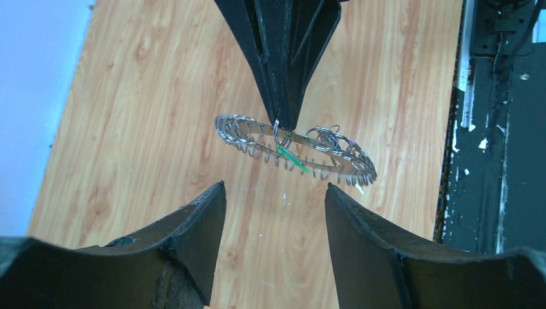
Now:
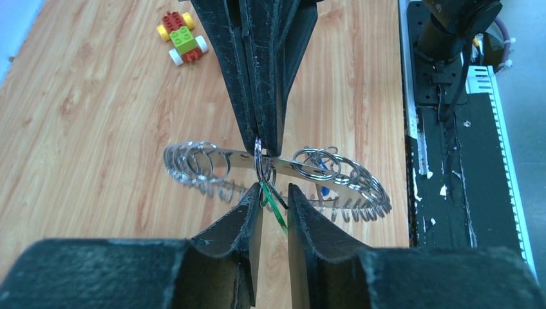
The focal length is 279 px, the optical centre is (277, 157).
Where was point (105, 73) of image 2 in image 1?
[169, 20]
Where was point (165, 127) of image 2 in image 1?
[223, 73]
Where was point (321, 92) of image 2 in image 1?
[371, 40]
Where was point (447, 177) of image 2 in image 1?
[490, 131]
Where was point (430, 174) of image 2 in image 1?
[472, 127]
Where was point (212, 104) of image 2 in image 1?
hidden
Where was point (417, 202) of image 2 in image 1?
[454, 153]
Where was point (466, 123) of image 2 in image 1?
[523, 76]
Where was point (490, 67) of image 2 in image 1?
out of view
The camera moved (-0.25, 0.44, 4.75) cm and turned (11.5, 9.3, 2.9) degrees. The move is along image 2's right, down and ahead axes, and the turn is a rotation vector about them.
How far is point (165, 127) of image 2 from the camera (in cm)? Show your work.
Same point in image 1: (223, 73)
Lens distortion: small
Corrected for the turn = (223, 73) rotated by (-11.5, -9.3, -2.9) degrees = (174, 133)
Disparity in x = 174 - 165 = 9 px, too small to triangulate
Depth ≈ 44.1 cm
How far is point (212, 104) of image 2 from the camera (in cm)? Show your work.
Same point in image 1: hidden, so can't triangulate
Depth ≈ 44.7 cm
